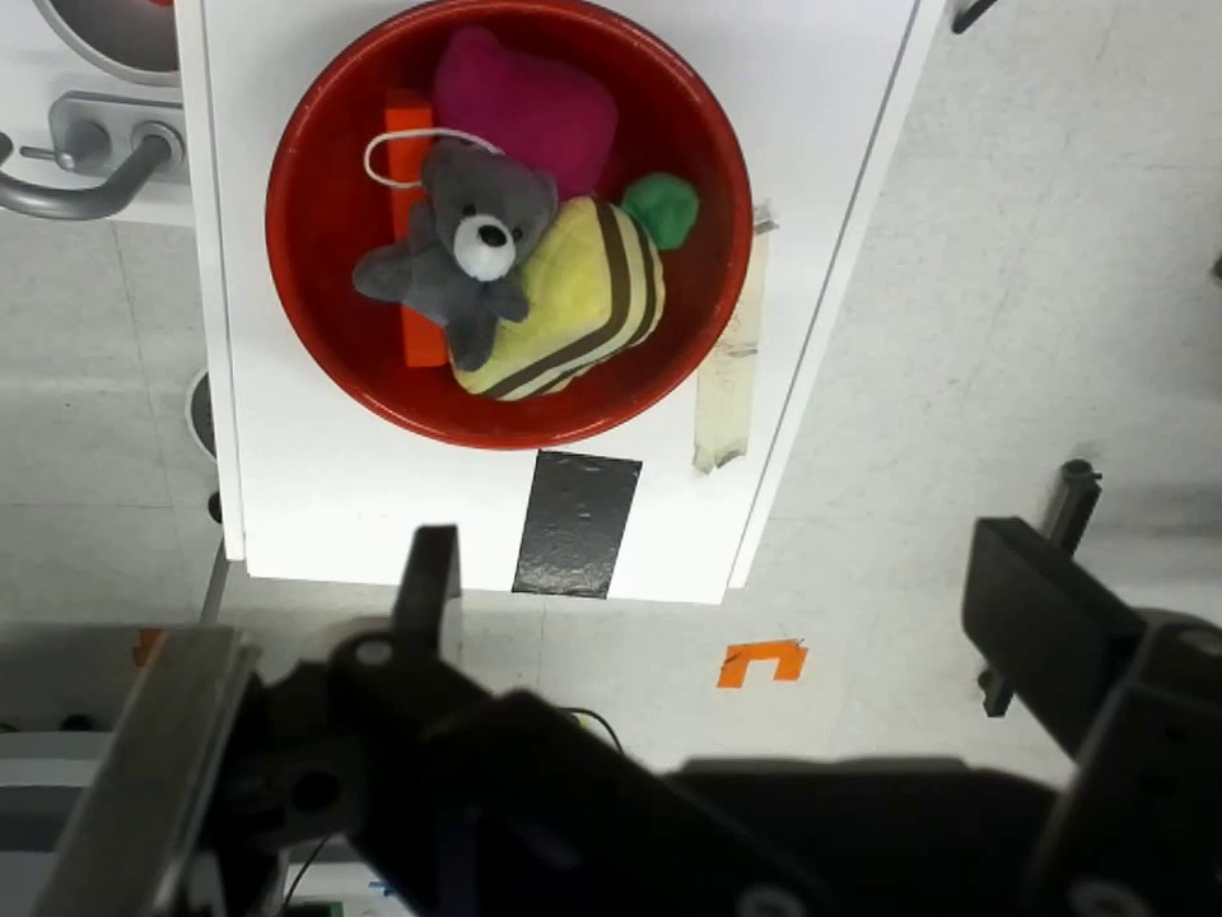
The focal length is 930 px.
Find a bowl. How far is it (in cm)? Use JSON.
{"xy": [327, 201], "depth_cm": 31.2}
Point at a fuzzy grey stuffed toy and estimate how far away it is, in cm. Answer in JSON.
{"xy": [480, 218], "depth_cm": 27.0}
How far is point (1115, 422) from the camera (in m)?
1.353
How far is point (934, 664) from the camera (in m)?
1.644
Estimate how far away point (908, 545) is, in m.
1.471
